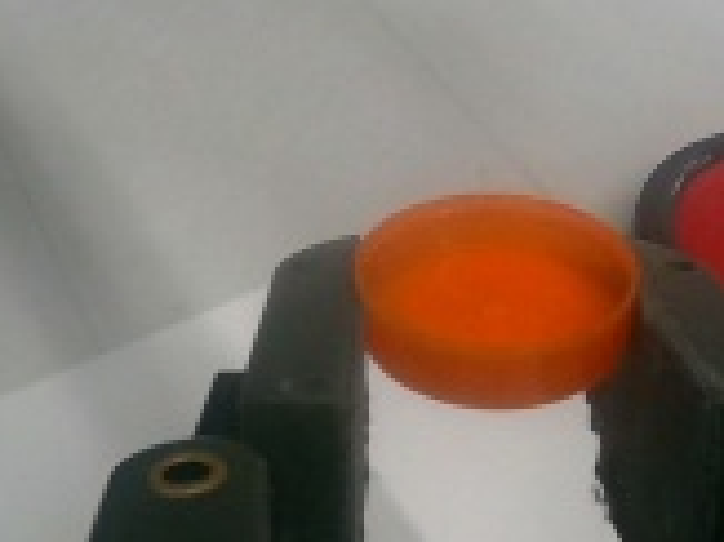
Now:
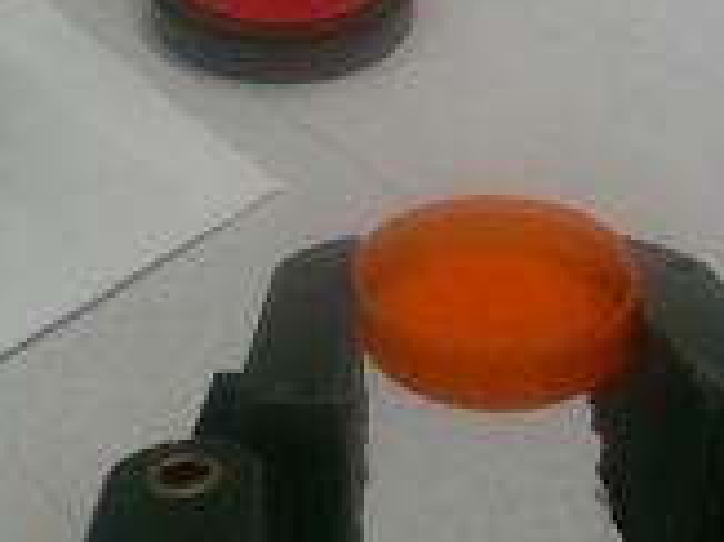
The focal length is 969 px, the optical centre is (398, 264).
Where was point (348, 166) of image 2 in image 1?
out of view
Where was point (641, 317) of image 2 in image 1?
on the gripper
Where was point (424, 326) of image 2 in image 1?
on the gripper
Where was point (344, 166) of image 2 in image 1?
out of view
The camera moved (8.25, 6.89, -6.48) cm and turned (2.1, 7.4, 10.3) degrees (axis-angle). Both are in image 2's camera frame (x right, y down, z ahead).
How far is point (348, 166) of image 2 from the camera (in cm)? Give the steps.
Match in image 1: out of view, so can't triangulate
Depth ≈ 21.3 cm
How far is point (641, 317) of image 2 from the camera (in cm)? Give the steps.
Match in image 1: it moves with the camera, so can't triangulate
Depth ≈ 8.0 cm
